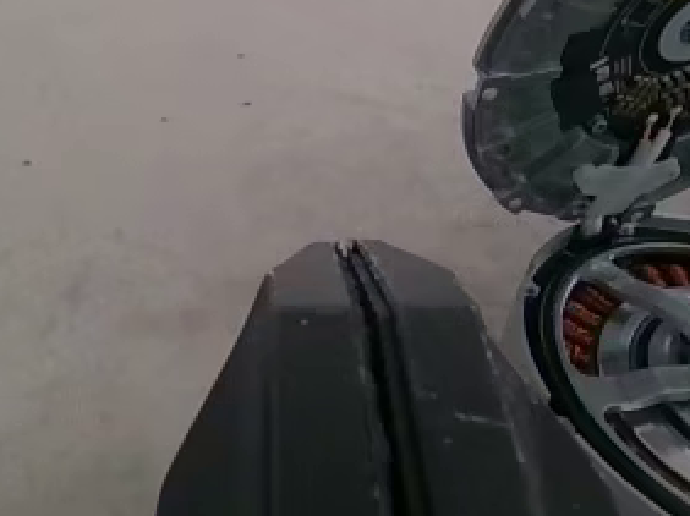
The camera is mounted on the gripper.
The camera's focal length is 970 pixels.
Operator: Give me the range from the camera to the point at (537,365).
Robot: approximately 7.0 in
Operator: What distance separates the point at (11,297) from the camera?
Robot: approximately 8.2 in
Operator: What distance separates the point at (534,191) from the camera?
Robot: approximately 7.6 in
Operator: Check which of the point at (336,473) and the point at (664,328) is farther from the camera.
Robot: the point at (664,328)
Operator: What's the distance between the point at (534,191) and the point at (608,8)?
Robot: approximately 1.7 in
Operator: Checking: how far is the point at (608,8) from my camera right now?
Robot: approximately 6.5 in
